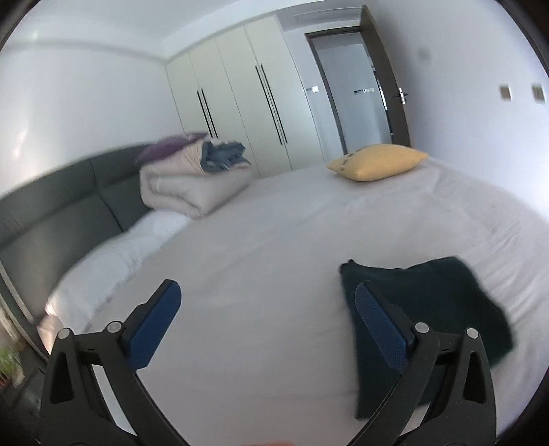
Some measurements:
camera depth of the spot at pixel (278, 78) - 185 centimetres.
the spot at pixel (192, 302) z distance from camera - 68 centimetres.
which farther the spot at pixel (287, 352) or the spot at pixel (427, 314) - The spot at pixel (287, 352).
